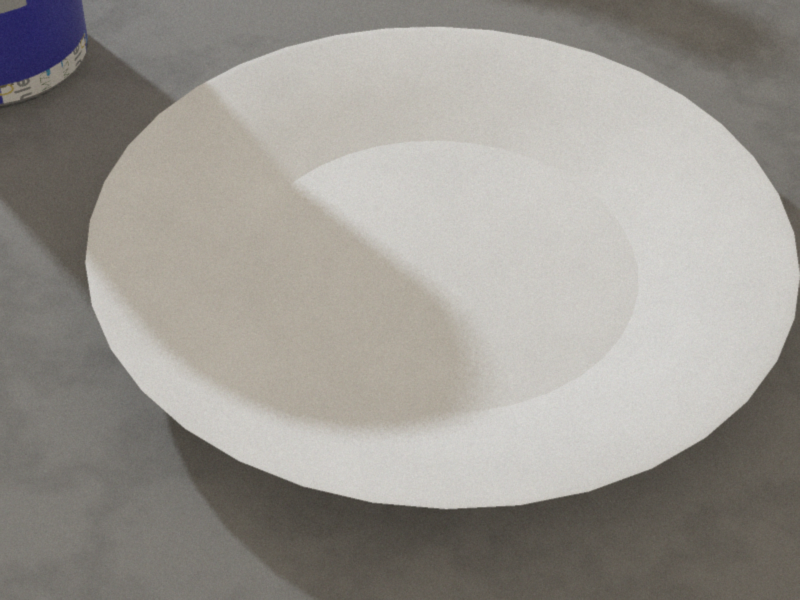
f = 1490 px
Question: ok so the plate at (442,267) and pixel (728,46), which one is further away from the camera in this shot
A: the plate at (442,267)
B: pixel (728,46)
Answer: B

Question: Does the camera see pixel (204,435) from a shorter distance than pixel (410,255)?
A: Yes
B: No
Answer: A

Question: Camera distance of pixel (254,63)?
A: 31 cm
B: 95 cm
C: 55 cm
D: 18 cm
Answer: C

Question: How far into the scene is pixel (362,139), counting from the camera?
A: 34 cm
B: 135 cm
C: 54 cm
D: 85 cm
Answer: C

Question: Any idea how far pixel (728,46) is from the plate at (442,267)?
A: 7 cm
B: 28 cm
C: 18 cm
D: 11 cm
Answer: C

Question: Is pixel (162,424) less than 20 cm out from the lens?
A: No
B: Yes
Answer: A

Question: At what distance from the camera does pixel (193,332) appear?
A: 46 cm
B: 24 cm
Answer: A

